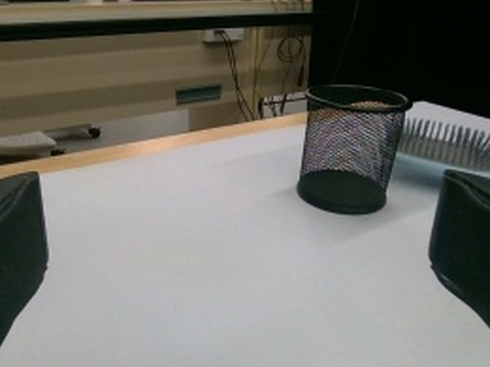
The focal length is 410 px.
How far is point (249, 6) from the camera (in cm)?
161.7
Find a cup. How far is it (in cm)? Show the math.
Pixel: (355, 111)
Edge pixels: (304, 144), (394, 153)
Apparent span = √((394 − 304)² + (153 − 144)²) = 90 px
Actual span ≈ 7.5 cm
Depth = focal length × actual span ÷ apparent span = 410 × 7.5 ÷ 90 = 34.2 cm
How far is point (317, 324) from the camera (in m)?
0.244
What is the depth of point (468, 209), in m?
0.079
